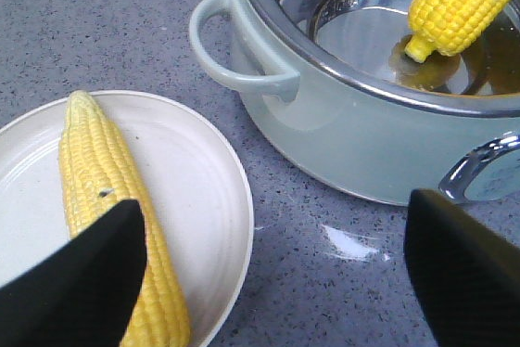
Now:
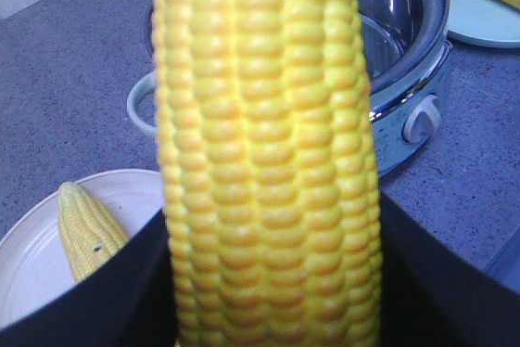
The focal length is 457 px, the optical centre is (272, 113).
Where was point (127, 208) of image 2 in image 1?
[146, 140]
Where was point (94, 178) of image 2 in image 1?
[113, 94]
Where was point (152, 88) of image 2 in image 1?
[221, 10]
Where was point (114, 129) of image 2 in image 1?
[148, 37]
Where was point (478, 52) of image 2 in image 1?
out of view
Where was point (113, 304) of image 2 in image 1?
on the gripper
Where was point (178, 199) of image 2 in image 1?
moved
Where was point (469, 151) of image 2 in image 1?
out of view
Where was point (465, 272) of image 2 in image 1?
on the gripper
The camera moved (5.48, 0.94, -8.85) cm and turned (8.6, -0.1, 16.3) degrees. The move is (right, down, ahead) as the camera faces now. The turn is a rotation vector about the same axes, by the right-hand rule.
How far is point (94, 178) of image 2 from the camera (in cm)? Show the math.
In image 1: (113, 94)
Lens distortion: small
Corrected for the turn = (113, 94) rotated by (-8.6, 0.1, -16.3) degrees = (123, 208)
Shift in y = 208 − 178 = 30 px
Pixels from centre = 208 − 113 = 95 px
Depth = (focal length × move down − pixels from centre × move ahead) ÷ shift = (457 × 0.94 − 95 × (-8.85)) ÷ 30 = (429.58 − (-840.75)) ÷ 30 = 1270.33 ÷ 30 = 42.3 cm
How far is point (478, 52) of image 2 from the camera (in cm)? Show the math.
In image 1: out of view, so can't triangulate
Depth ≈ 48.0 cm
